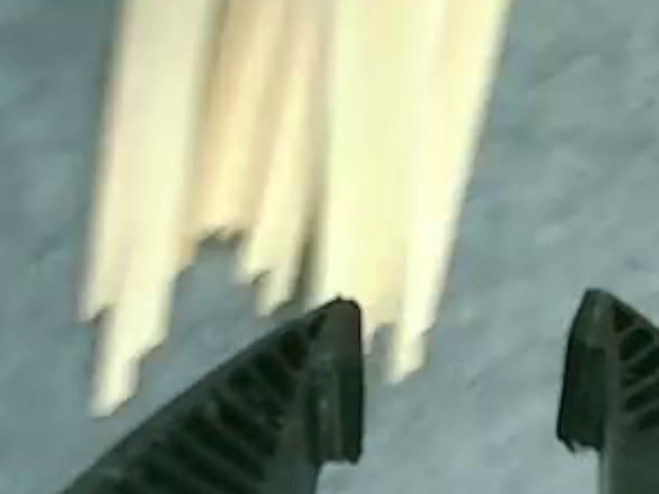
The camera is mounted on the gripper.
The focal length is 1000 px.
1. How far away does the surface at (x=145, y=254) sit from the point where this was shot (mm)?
213 mm
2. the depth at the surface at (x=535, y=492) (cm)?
23.0 cm
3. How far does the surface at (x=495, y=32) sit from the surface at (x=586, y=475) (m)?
0.102 m
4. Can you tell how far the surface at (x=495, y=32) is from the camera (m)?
0.213 m
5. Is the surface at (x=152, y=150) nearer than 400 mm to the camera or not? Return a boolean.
true
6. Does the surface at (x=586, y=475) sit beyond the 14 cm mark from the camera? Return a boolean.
true
